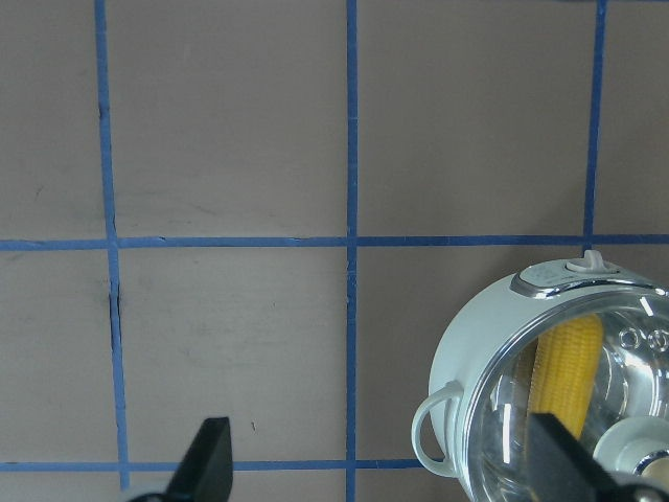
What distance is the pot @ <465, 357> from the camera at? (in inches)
15.8 in
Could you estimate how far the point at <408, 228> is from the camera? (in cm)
48.7 cm
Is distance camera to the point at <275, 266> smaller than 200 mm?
No
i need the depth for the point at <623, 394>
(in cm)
46.8 cm
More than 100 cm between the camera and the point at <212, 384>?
No
